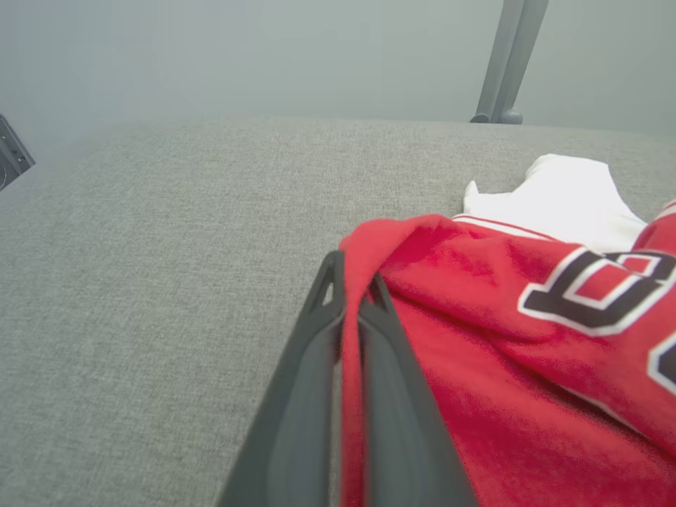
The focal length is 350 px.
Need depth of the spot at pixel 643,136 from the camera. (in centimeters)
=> 30.2 centimeters
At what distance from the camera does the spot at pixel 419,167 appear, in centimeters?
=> 25.6 centimeters
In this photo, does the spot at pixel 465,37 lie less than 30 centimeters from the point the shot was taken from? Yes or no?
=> no
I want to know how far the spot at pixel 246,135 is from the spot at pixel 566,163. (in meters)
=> 0.251 meters
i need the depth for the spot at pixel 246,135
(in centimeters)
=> 30.3 centimeters
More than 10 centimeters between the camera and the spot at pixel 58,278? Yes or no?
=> yes
